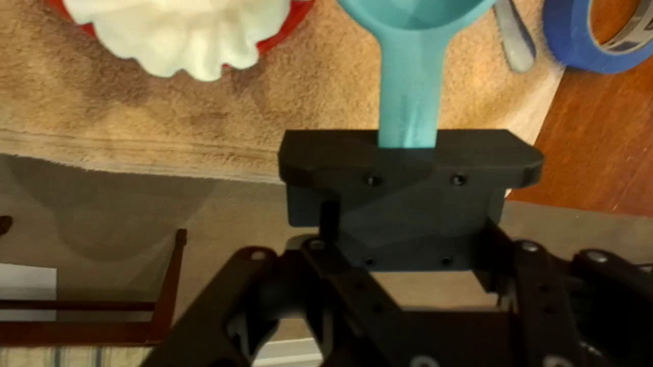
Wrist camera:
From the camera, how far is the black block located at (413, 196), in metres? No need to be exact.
Roughly 0.13 m.
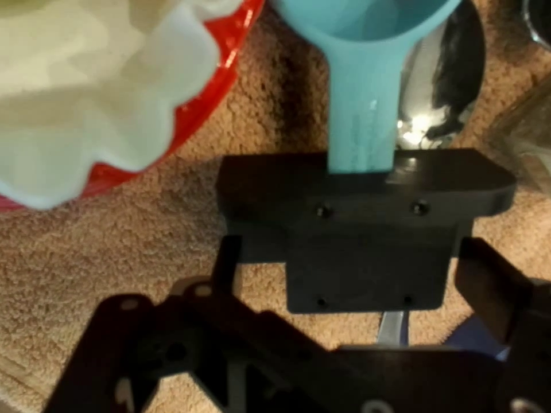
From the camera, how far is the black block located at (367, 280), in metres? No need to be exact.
Roughly 0.14 m.
